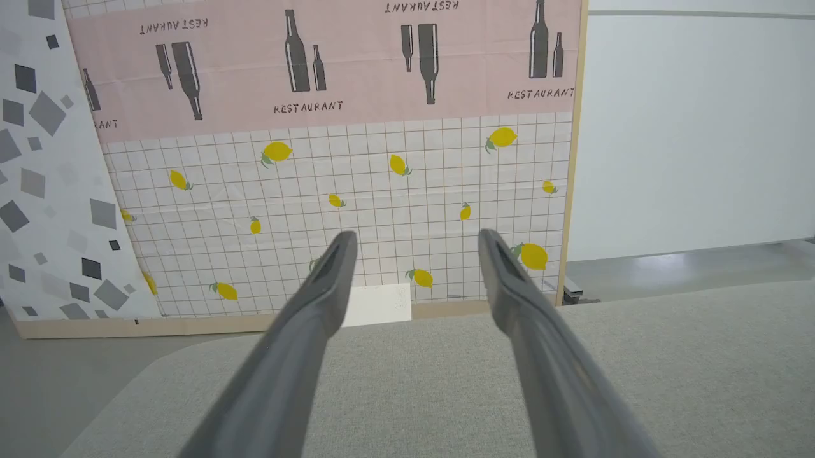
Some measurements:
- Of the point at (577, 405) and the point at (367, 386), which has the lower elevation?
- the point at (367, 386)
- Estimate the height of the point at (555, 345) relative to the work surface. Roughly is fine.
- 8 inches
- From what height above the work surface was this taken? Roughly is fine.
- 10 inches
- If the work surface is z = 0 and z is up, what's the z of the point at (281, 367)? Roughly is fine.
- 8 inches
